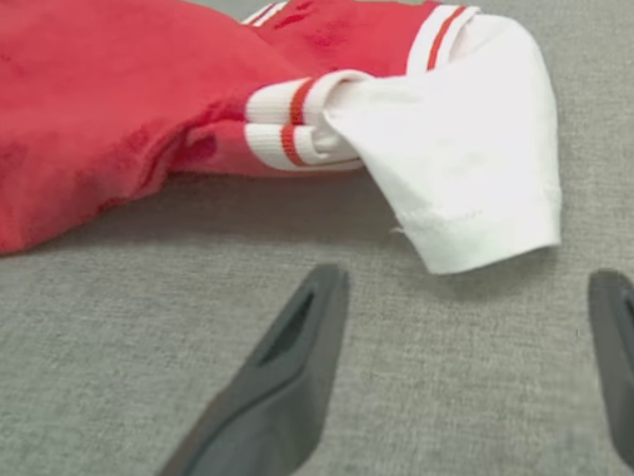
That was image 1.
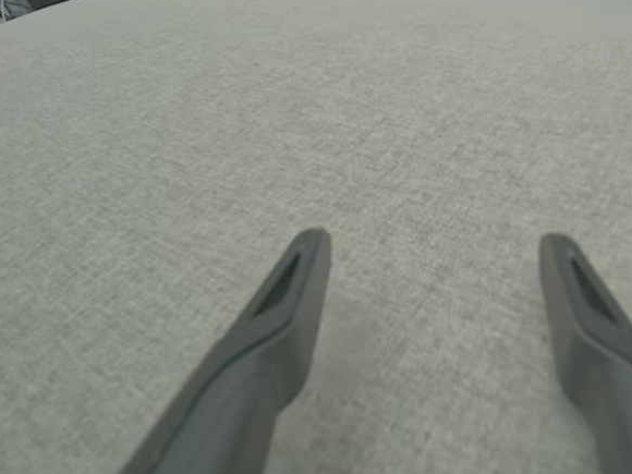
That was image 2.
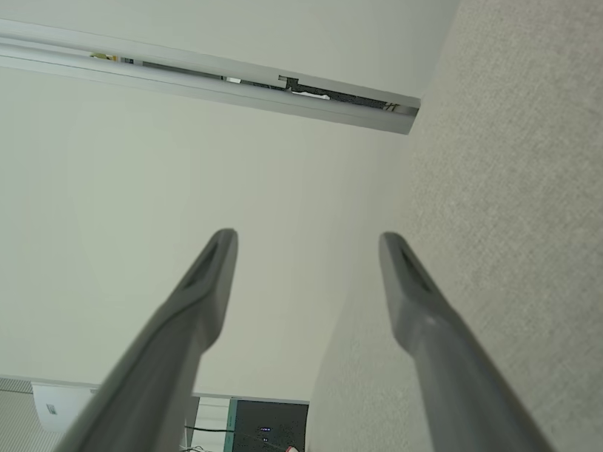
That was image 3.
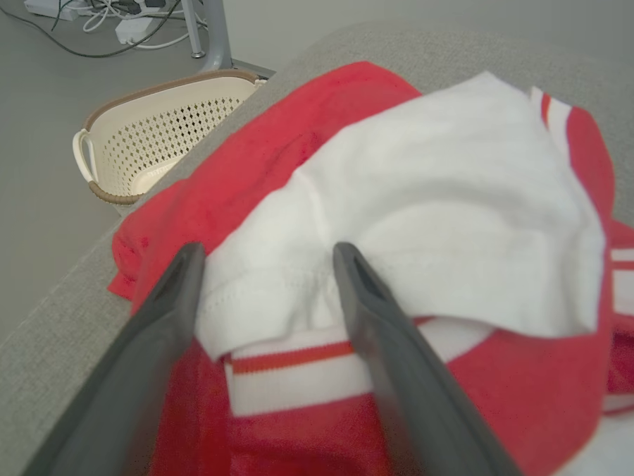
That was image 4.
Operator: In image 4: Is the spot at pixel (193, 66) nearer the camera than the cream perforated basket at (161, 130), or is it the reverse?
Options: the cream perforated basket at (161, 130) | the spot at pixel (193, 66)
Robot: the cream perforated basket at (161, 130)
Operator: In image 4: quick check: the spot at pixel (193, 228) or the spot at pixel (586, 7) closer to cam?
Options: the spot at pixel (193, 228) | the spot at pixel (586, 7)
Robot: the spot at pixel (193, 228)
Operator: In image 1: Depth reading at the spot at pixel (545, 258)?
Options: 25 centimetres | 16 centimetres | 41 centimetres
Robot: 16 centimetres
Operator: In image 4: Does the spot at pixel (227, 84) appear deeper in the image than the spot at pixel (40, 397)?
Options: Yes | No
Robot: Yes
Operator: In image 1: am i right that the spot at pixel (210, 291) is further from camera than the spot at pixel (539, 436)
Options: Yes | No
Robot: Yes
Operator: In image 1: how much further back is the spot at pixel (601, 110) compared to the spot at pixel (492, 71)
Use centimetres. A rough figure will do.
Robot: 3 centimetres
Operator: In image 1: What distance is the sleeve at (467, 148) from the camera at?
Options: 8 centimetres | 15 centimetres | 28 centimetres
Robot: 15 centimetres
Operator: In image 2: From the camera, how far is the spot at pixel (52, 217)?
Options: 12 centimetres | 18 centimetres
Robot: 18 centimetres
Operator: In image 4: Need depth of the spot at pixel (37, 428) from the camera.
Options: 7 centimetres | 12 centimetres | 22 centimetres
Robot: 12 centimetres
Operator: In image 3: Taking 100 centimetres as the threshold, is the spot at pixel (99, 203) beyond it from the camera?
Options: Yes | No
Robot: No
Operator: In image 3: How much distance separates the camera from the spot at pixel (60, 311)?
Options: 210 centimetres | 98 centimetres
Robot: 98 centimetres
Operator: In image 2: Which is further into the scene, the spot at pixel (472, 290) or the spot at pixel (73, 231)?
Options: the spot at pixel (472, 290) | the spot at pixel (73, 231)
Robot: the spot at pixel (73, 231)
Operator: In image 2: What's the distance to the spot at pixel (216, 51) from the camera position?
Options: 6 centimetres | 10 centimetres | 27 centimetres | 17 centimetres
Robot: 27 centimetres
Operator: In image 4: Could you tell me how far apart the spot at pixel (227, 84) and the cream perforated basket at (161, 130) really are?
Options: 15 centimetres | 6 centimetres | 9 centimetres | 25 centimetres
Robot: 15 centimetres
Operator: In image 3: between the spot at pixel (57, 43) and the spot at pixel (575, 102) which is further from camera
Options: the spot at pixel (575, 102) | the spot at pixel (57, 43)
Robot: the spot at pixel (57, 43)
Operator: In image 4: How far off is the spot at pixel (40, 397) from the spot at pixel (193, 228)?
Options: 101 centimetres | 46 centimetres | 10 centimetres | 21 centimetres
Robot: 10 centimetres
